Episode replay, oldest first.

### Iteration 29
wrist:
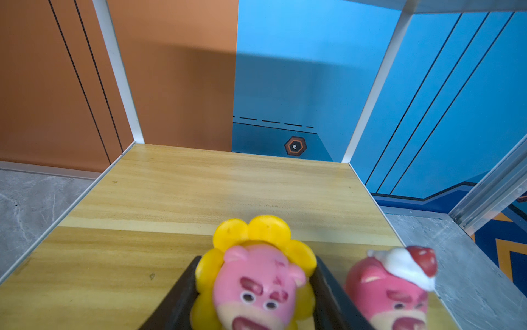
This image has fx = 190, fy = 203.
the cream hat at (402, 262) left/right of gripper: Right
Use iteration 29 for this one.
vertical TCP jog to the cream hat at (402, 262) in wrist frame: 8 mm up

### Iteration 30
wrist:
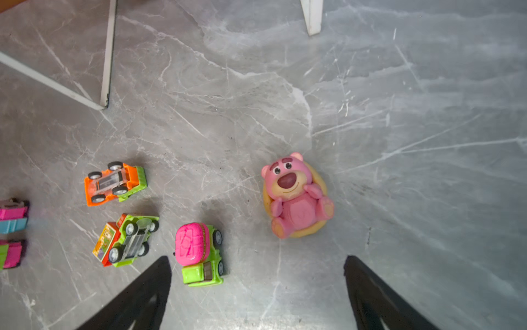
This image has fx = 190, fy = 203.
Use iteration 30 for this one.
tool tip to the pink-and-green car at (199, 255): 71 mm
